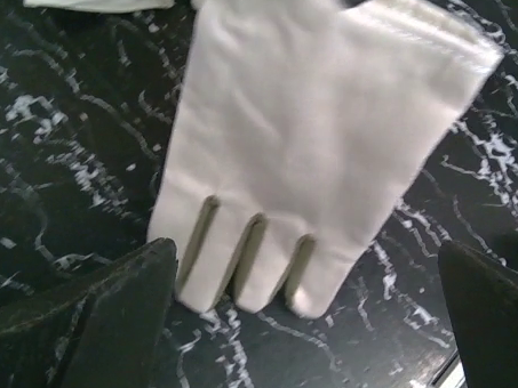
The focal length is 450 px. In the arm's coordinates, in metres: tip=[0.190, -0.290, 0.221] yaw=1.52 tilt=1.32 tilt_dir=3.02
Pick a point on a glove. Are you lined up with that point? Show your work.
Glove: at (318, 134)
Where the gripper would land if lowered straight down: (235, 335)
Error right in the picture ~ 0.014 m
Error up in the picture ~ 0.069 m
Picture right, in the arm's axes = (cos(yaw), sin(yaw)) = (cos(1.52), sin(1.52)) = (0.051, 0.999)
Picture up, in the arm's axes = (-sin(yaw), cos(yaw)) = (-0.999, 0.051)
Move = error right * picture right + error up * picture up = 0.014 * (0.051, 0.999) + 0.069 * (-0.999, 0.051) = (-0.068, 0.018) m
Goal = tip + move = (0.190, -0.290) + (-0.068, 0.018) = (0.122, -0.272) m
Distance to move = sqrt((-0.068)**2 + 0.018**2) = 0.070 m
Lined up (within 0.02 m)? 0.070 >= 0.02, so no
